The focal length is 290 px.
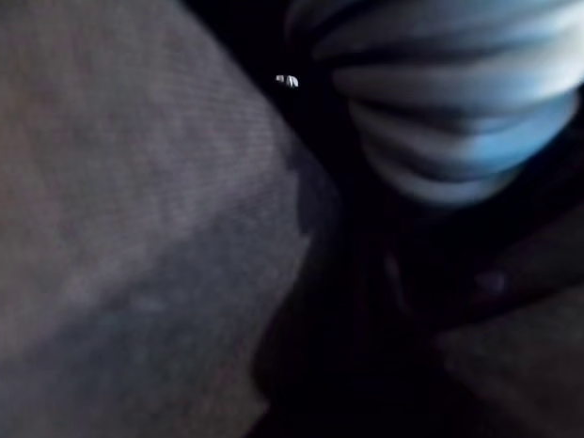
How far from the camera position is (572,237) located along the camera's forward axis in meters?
0.060

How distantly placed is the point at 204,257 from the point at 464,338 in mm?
62

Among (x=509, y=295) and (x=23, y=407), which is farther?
(x=509, y=295)

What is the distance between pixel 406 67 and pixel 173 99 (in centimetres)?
4.8

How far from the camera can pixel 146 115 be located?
0.193 ft

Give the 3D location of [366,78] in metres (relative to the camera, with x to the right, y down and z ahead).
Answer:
(0.016, -0.031, 0.065)

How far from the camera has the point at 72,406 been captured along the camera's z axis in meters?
0.049

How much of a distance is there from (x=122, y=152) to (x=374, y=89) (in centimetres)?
5.3

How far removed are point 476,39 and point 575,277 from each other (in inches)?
2.06

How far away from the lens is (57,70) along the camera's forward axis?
0.172ft

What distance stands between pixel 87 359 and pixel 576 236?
0.101m

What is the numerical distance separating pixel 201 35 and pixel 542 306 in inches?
3.56

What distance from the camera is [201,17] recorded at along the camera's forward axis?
0.068 m

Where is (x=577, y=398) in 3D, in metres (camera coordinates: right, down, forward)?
(0.060, 0.038, 0.057)

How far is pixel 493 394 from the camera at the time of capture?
0.046 metres

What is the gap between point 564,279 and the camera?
0.061 m

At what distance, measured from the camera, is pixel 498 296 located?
0.214 ft

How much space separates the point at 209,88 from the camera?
67 millimetres

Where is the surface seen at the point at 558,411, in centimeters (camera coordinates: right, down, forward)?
(5.7, 4.1, 5.8)
